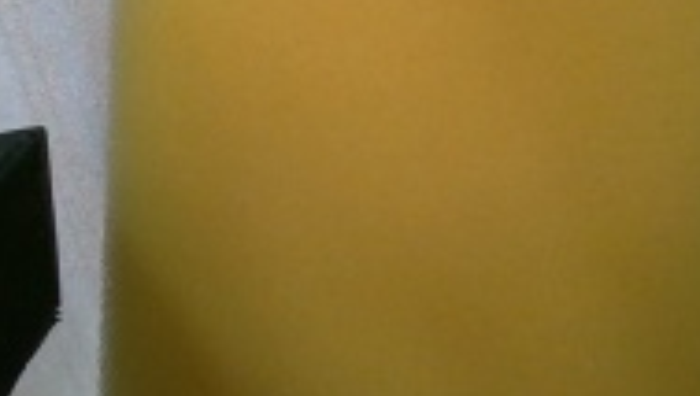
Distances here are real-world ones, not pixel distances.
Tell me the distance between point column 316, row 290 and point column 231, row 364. They're about 0.011 m apart.
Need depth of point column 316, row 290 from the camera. 0.081 m.
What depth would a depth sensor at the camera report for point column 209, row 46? Somewhere near 0.080 m.
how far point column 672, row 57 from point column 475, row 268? Close to 0.028 m.
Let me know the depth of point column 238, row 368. The depth is 0.083 m.
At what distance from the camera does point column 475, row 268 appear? Roughly 0.080 m.
